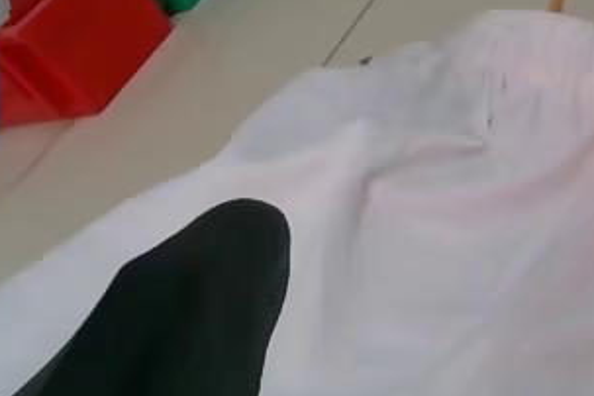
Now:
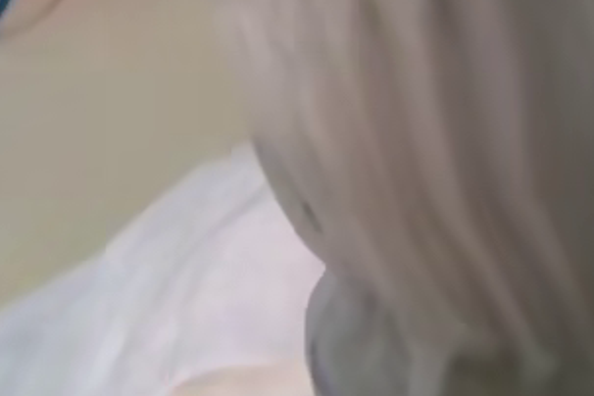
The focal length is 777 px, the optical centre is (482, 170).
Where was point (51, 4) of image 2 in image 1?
[24, 175]
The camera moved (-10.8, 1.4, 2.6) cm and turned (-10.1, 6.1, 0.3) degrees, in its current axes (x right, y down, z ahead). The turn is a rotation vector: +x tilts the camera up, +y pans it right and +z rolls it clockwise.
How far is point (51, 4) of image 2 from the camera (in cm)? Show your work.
Same point in image 1: (24, 175)
Lens distortion: too large to triangulate
Depth ≈ 43.6 cm
